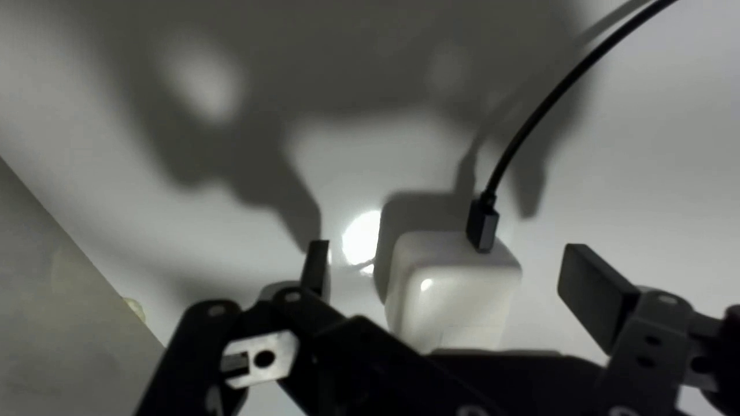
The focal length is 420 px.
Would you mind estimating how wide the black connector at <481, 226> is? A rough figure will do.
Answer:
0.01 meters
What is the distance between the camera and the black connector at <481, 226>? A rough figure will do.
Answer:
0.15 meters
